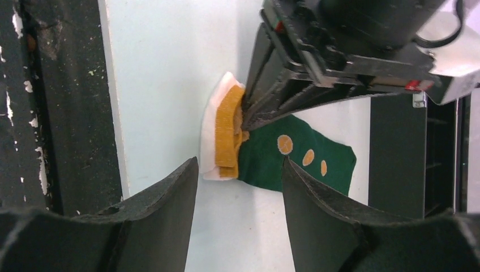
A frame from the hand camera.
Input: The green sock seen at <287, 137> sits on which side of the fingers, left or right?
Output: Confirmed: right.
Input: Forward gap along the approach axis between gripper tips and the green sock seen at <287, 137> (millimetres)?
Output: That'd be 64 mm.
